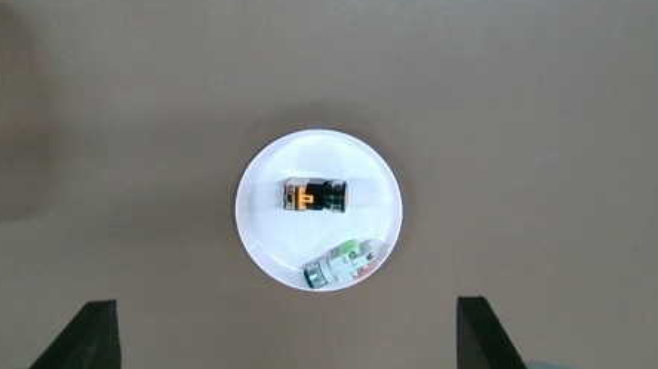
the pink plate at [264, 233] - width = 7.3 inches
